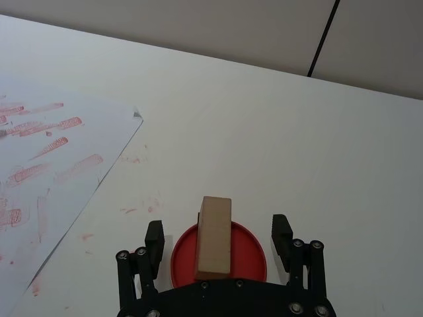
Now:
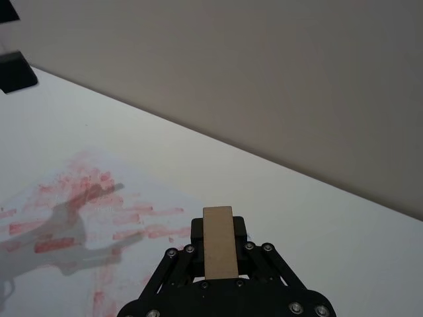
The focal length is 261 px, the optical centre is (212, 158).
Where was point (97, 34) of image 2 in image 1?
out of view
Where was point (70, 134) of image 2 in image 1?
out of view
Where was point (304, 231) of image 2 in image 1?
[200, 104]
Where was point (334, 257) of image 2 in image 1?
[231, 121]
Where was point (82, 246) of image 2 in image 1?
out of view
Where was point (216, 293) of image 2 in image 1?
on the gripper
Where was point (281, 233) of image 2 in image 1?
[176, 109]
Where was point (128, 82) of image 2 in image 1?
out of view
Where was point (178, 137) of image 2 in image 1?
[51, 37]
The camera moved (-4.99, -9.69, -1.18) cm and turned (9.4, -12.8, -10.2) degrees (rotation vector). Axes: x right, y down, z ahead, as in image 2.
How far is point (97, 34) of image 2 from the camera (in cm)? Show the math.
Same point in image 1: out of view, so can't triangulate
Estimated depth ≈ 47.0 cm
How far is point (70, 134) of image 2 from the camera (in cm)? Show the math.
Same point in image 1: out of view, so can't triangulate
Estimated depth ≈ 41.7 cm
